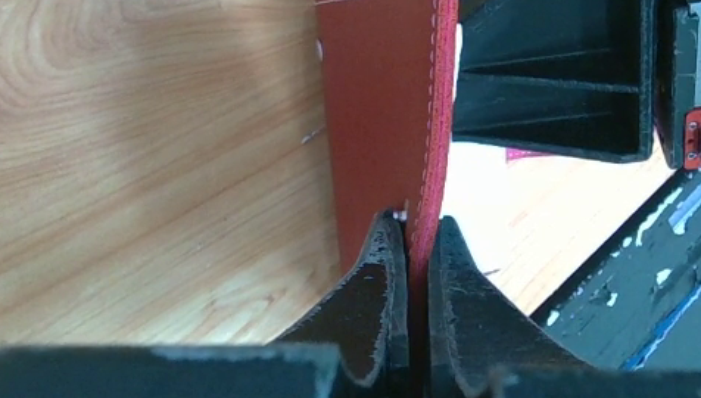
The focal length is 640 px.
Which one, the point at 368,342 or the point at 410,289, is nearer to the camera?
the point at 368,342

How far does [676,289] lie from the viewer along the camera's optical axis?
326 millimetres

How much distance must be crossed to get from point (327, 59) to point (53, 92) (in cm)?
7.0

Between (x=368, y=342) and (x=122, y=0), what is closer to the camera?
(x=368, y=342)

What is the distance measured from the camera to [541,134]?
0.561 ft

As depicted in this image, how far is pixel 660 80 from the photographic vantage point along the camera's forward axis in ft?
0.462

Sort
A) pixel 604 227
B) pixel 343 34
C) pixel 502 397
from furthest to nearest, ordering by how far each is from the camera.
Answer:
pixel 604 227, pixel 343 34, pixel 502 397

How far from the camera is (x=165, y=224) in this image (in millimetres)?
177

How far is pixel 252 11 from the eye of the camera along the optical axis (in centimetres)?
17.8

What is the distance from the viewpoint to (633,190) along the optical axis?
0.291 meters

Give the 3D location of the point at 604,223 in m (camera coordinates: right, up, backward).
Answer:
(0.117, -0.011, -0.283)

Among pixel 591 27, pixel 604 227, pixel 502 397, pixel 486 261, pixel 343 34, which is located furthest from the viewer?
pixel 604 227

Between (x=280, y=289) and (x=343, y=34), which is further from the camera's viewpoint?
(x=280, y=289)

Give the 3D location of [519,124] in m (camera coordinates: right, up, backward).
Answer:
(0.048, 0.021, -0.174)

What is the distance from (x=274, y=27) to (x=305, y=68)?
0.050ft

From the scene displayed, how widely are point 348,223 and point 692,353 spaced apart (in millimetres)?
257

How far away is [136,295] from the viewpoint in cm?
17.7

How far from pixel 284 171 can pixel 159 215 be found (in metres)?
0.037

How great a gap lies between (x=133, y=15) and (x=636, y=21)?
0.121 meters

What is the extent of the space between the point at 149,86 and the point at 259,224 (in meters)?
0.050

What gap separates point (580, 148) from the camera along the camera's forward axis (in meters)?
0.166

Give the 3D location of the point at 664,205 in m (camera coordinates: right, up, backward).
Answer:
(0.160, -0.004, -0.308)

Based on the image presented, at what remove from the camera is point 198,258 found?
18.3 cm
